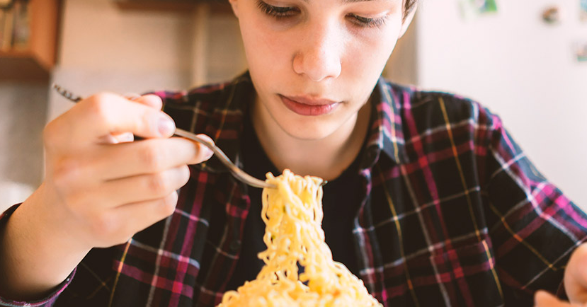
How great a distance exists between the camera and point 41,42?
2510 mm

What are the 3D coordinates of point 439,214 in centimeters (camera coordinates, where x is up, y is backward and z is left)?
(-11, -100, -25)

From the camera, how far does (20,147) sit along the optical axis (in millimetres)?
2687

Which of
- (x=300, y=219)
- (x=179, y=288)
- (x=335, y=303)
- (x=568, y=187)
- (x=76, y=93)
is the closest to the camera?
(x=335, y=303)

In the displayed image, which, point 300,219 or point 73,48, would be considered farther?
point 73,48

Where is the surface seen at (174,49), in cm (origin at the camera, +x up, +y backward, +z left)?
(49, -274, 55)

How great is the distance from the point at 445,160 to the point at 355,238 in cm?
23

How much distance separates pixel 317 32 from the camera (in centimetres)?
72

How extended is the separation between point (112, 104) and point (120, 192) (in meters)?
0.10

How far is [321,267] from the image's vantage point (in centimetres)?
70

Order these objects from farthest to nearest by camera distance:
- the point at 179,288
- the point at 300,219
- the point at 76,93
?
1. the point at 76,93
2. the point at 179,288
3. the point at 300,219

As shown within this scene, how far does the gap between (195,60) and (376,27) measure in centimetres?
197

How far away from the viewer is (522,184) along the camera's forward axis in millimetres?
955

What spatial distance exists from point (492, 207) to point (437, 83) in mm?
727

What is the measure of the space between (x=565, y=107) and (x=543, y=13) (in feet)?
0.93

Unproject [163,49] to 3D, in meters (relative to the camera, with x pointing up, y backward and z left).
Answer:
(0.49, -2.74, 0.60)

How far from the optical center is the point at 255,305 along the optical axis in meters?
0.57

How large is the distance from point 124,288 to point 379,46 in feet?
1.73

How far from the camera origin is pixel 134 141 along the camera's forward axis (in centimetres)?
58

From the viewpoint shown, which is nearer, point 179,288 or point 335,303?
point 335,303

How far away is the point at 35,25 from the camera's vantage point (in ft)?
8.10

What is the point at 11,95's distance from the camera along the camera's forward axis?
8.95 ft

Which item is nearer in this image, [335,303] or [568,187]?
[335,303]
